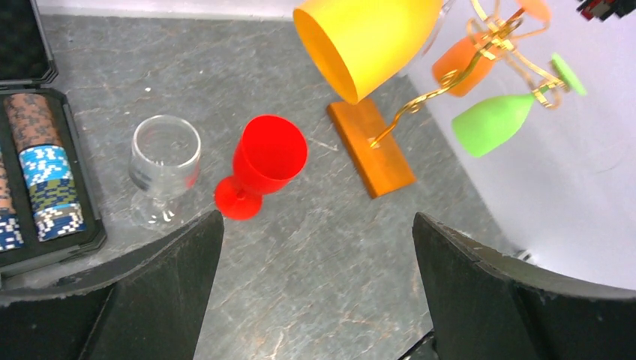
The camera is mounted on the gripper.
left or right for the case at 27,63 left
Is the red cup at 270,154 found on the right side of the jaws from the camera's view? no
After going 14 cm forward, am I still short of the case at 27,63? yes
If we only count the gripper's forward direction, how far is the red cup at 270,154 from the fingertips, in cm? 21.9
